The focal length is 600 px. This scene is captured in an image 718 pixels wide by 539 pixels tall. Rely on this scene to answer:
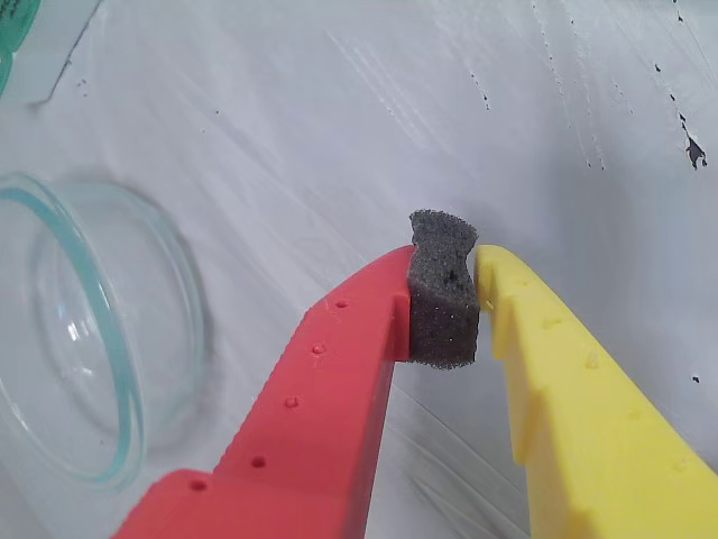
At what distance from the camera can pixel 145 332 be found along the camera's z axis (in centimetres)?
25.8
